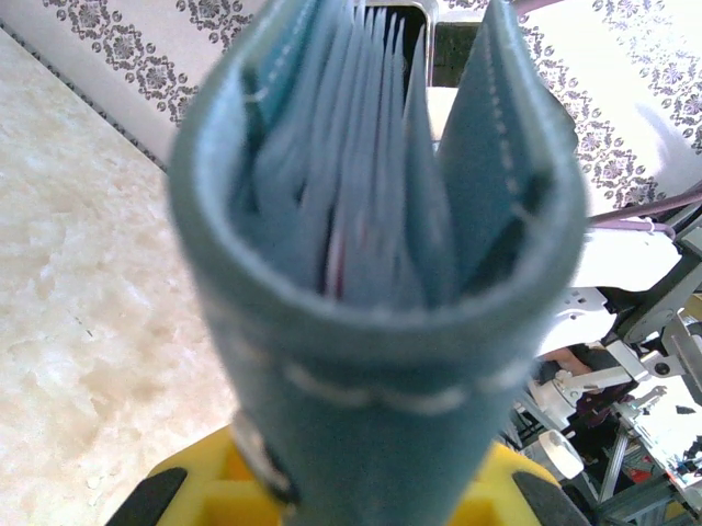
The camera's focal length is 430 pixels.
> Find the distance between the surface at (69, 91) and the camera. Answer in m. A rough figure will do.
0.58
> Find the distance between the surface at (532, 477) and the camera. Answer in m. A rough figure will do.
0.06
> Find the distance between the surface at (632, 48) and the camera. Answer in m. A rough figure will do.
0.53
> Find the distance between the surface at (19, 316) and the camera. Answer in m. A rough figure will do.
0.31
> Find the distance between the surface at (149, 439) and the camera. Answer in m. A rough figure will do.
0.32
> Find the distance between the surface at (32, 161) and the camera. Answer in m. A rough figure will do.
0.44
